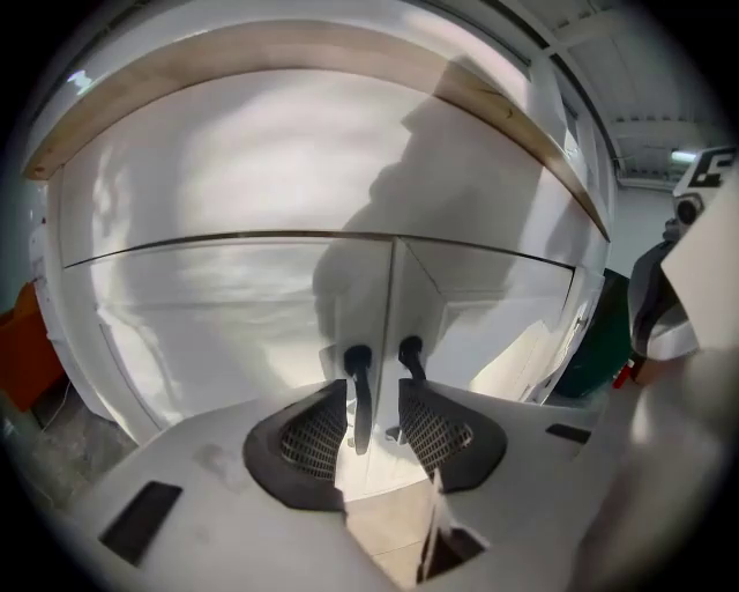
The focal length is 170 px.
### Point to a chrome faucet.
Not in view

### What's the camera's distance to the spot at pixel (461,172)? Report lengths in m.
0.085 m

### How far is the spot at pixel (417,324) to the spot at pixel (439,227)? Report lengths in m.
0.063 m

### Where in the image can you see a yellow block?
Not found

